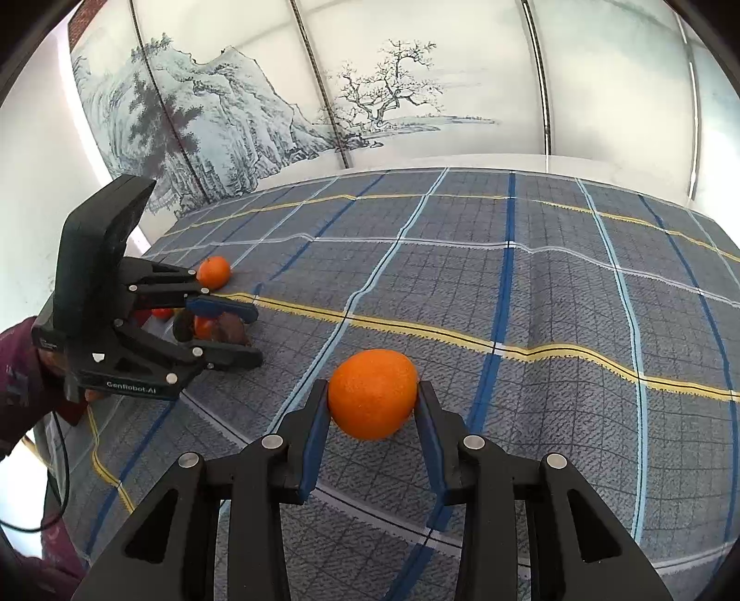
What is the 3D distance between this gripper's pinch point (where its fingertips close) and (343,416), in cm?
2.8

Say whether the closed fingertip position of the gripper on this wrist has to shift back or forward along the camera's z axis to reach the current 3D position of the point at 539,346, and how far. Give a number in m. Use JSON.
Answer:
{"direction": "forward", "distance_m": 0.019}

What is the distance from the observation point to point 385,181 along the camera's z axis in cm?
41.2

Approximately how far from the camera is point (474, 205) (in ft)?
0.947

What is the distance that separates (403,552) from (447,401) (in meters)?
0.082

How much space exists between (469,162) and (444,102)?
208 mm

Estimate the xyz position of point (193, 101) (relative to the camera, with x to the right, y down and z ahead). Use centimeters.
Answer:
(-51.2, -61.1, 52.9)

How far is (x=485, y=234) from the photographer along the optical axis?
0.244 m

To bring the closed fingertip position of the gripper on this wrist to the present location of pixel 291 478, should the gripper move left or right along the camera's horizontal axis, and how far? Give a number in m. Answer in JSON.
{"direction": "left", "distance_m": 0.023}

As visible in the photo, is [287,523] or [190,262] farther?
[190,262]

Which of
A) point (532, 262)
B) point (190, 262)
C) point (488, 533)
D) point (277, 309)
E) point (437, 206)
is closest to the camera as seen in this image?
point (488, 533)

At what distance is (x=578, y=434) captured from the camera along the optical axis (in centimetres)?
9.8

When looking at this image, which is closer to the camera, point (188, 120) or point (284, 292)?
point (284, 292)

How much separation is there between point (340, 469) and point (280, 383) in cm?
7.4

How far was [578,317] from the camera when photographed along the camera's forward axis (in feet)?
0.500

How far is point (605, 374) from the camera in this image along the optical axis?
11.7cm

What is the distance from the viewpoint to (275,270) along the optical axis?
286mm

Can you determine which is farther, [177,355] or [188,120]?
[188,120]

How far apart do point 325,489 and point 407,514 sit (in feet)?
0.141

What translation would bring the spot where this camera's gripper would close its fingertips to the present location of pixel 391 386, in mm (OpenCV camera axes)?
(6, -9, -26)

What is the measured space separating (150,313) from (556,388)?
45.0 cm

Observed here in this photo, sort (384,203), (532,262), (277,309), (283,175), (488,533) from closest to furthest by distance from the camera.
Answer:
1. (488,533)
2. (532,262)
3. (277,309)
4. (384,203)
5. (283,175)

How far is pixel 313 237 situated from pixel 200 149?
697 millimetres

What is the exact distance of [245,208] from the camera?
1.752ft

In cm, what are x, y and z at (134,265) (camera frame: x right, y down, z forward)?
(-19.5, -3.9, 17.3)

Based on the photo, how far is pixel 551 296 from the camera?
0.565ft

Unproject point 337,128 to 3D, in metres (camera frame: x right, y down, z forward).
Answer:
(-0.082, -0.456, 0.593)
